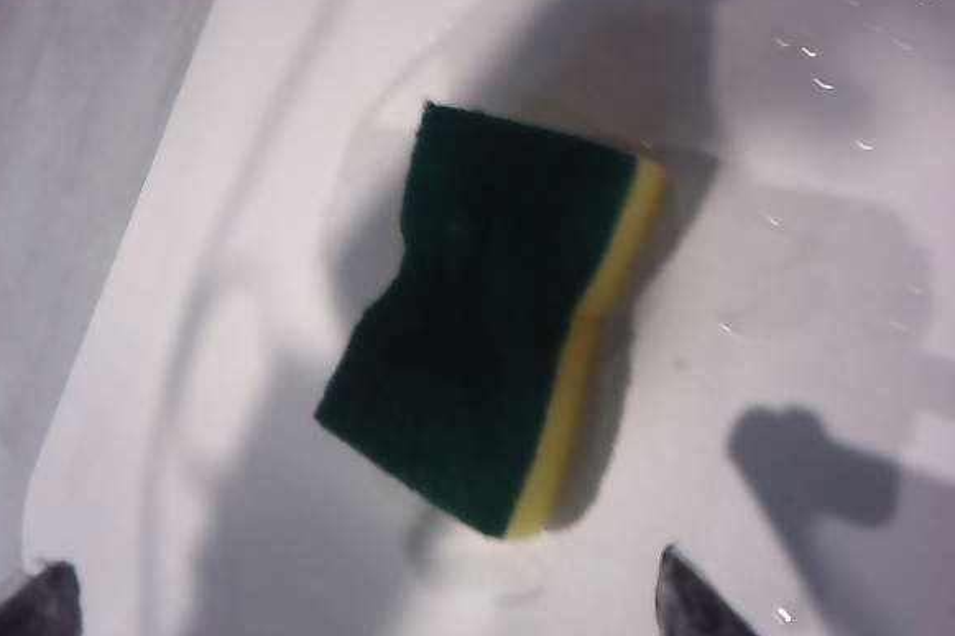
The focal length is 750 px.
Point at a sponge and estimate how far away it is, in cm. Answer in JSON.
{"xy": [489, 313], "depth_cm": 20.1}
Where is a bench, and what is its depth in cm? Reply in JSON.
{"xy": [198, 368], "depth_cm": 31.6}
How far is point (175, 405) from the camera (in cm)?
32.1
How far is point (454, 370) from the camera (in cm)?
20.0
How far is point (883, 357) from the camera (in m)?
0.16
